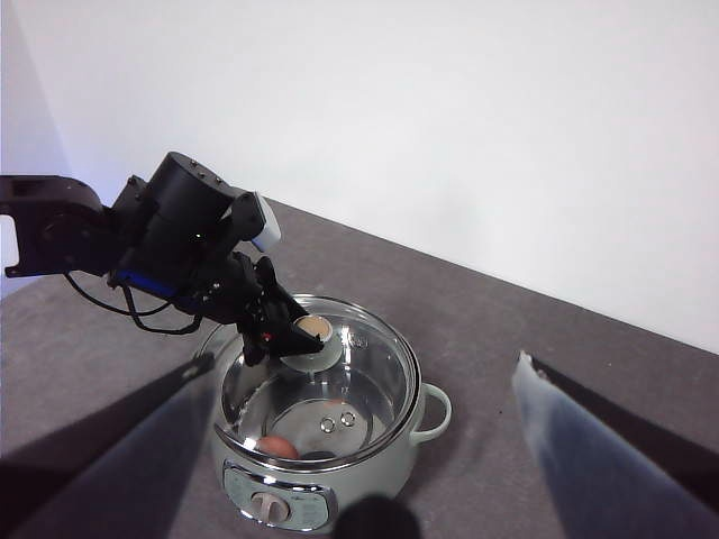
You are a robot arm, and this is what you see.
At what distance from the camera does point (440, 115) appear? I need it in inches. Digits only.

33

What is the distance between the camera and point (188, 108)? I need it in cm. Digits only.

111

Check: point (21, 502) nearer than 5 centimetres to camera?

no

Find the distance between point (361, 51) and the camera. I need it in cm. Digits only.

84

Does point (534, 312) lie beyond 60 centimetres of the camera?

yes

